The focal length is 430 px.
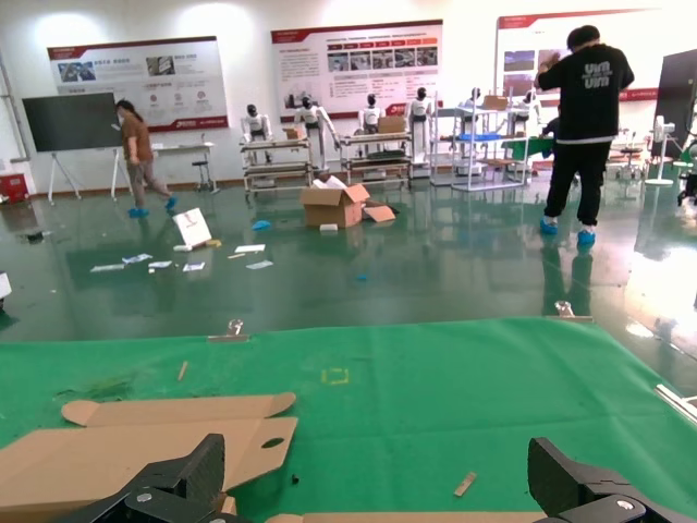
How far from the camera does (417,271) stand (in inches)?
127.79

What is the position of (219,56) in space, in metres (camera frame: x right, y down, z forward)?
(-1.873, -2.968, 6.039)

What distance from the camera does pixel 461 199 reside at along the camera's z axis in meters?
5.594

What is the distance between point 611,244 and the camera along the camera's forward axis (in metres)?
3.577

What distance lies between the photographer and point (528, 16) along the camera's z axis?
18.706 feet

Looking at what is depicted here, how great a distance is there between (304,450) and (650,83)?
24.136 feet

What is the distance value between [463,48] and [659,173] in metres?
3.221

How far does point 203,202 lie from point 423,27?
3990 millimetres

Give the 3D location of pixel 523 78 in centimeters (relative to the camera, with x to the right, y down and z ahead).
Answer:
(242.4, -260.5, 595.4)

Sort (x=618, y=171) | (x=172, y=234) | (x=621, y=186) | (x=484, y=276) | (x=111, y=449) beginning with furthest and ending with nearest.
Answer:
(x=618, y=171) > (x=621, y=186) > (x=172, y=234) > (x=484, y=276) > (x=111, y=449)

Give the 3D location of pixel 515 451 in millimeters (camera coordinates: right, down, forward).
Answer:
(179, 203, 459)

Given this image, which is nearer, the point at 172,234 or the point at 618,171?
the point at 172,234

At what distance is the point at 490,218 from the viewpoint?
4660 mm

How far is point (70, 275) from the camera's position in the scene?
3524 mm

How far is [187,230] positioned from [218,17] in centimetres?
370.2

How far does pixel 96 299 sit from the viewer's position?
3.008 metres

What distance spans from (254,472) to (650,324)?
101.58 inches

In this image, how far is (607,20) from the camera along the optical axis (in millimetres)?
5623

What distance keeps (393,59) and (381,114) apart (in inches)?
30.53

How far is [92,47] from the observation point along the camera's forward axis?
5899mm

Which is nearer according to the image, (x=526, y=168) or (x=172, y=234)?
(x=172, y=234)

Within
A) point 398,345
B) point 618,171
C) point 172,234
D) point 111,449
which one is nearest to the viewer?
point 111,449

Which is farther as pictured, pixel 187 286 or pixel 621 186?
pixel 621 186
